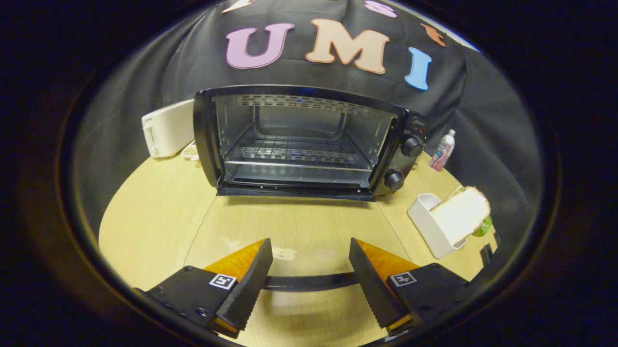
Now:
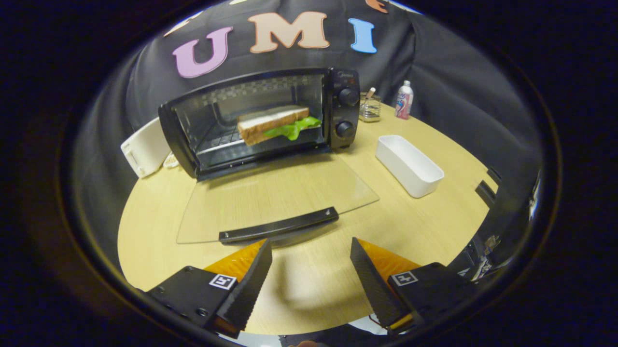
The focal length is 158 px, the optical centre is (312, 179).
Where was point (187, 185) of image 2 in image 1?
[202, 189]
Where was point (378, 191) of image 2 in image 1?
[408, 249]
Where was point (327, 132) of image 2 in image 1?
[375, 179]
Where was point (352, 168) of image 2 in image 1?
[389, 221]
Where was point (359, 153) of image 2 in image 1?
[395, 205]
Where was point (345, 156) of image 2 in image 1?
[383, 206]
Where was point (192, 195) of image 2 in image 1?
[205, 204]
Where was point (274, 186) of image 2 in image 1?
[304, 223]
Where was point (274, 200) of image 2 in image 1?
[302, 241]
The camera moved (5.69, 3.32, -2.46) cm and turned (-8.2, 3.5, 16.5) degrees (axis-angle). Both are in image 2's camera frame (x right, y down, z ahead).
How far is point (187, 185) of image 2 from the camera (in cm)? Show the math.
Match in image 1: (202, 189)
Lens distortion: too large to triangulate
Estimated depth ≈ 27.0 cm
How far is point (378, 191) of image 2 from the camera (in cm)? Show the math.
Match in image 1: (408, 249)
Lens distortion: too large to triangulate
Estimated depth ≈ 25.3 cm
